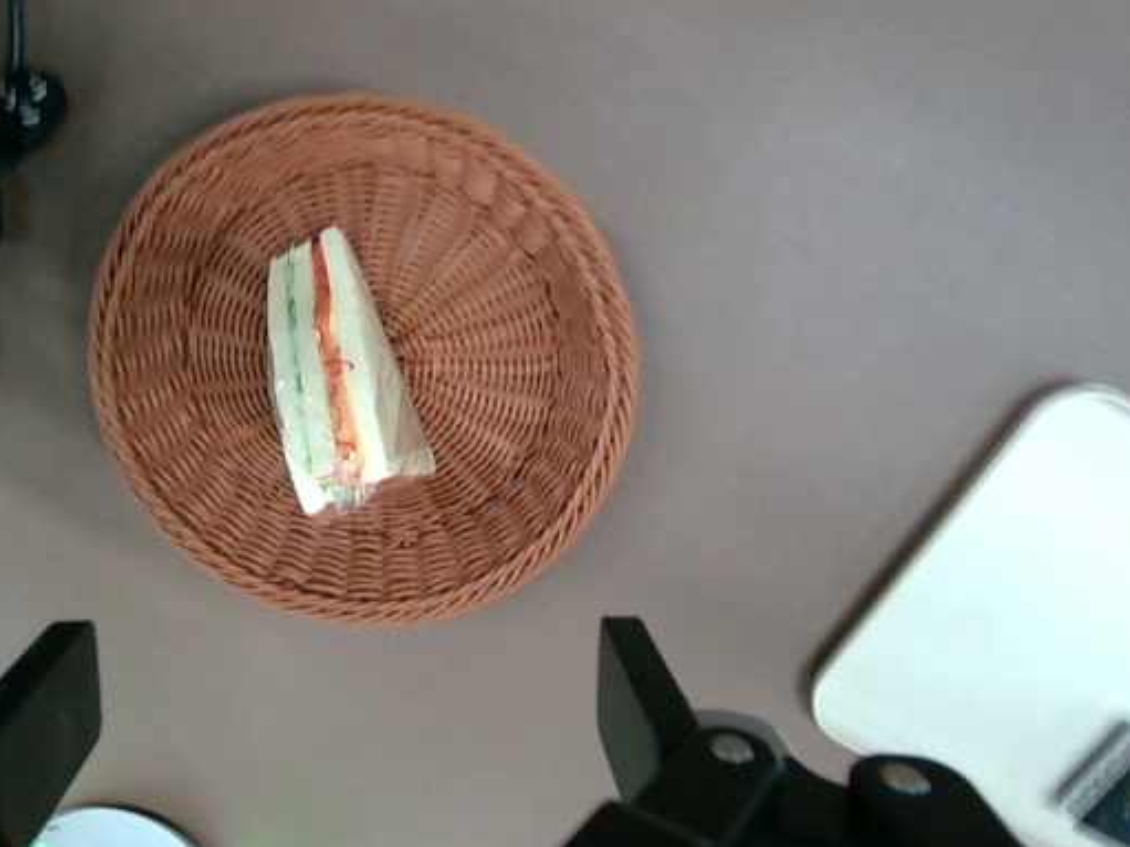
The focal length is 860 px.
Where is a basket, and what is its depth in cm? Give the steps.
Pixel: (549, 480)
Edge pixels: (89, 359), (637, 359)
Span in the image = 637 − 89 = 548 px
True span ≈ 28.9 cm
Distance from the camera = focal length × true span ÷ span in the image = 860 × 28.9 ÷ 548 = 45.4 cm
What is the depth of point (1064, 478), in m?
0.493
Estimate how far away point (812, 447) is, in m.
0.502
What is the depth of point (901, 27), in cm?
44.2
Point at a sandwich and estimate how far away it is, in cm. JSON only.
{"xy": [341, 374], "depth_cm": 41.7}
